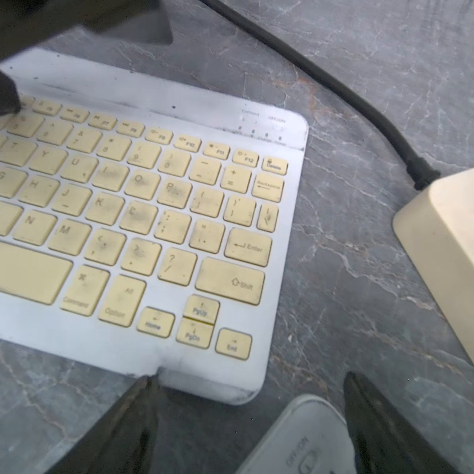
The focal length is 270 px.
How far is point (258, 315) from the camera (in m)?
0.115
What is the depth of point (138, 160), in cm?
14.1
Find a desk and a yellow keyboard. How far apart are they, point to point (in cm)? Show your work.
Desk: pixel (352, 267), depth ≈ 13.0 cm
Yellow keyboard: pixel (94, 206), depth ≈ 13.1 cm
Offset in the image plane ≈ 13.1 cm
Depth offset = 13.1 - 13.0 = 0.1 cm
Straight-line distance = √(offset in the image plane² + depth offset²) = √(13.1² + 0.1²) = 13.1 cm
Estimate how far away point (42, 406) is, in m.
0.098
